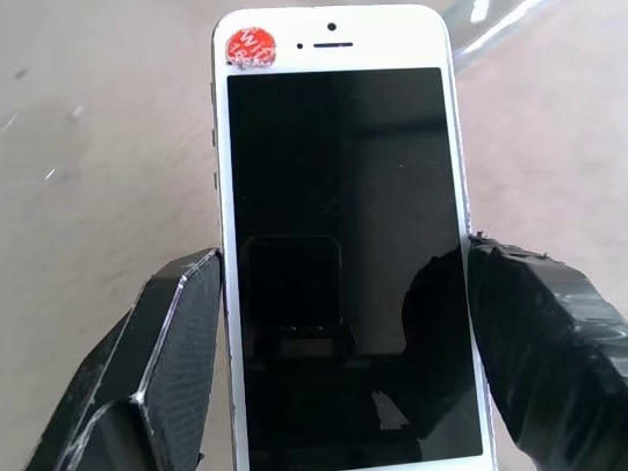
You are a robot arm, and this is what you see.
Seen from the camera, pixel [123, 67] lies at a depth of 20.5 cm.
The direct distance between pixel [146, 75] and pixel [326, 302] works out to 15.4 cm.
Pixel [324, 274] appears at a camera distance of 10.2 cm.
In this image, pixel [146, 75] is behind pixel [216, 128] by roughly 9.3 cm.
The camera sees pixel [326, 302] at a depth of 10.1 cm.
